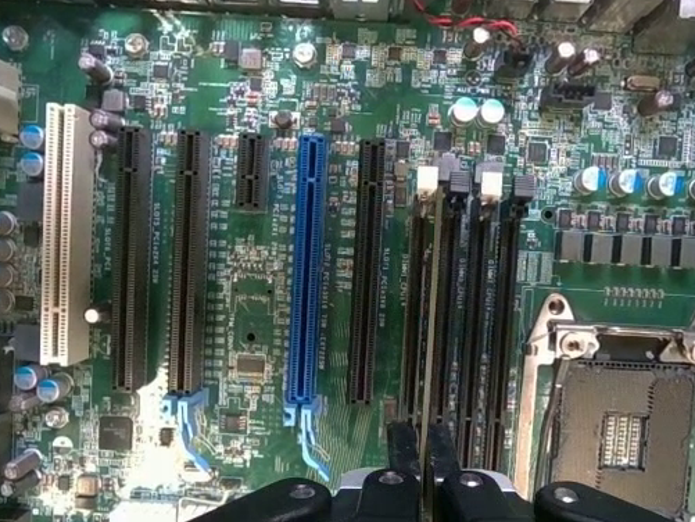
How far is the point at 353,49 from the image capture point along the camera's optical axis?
0.628ft

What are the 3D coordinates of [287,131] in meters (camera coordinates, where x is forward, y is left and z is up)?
(0.193, 0.020, 0.045)

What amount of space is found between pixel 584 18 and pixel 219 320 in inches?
6.42

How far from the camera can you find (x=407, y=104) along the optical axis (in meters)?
0.191

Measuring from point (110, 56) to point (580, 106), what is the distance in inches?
6.37

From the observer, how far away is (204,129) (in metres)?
0.193

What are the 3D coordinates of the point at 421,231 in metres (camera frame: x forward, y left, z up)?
(0.189, -0.026, 0.010)

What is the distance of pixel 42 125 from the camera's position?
194 mm

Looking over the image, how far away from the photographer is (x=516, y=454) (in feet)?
0.618

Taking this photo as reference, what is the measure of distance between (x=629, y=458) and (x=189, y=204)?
0.584 ft

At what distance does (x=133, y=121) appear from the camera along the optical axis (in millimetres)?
194

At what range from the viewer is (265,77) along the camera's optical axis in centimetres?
19.3

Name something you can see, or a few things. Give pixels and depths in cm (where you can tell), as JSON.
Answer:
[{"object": "ram", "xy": [430, 324]}, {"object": "white clip", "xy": [429, 181], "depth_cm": 17.3}, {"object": "CPU socket", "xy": [623, 435], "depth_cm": 18.7}]

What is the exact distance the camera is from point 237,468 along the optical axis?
19.3cm

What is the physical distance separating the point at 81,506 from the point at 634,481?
199 millimetres
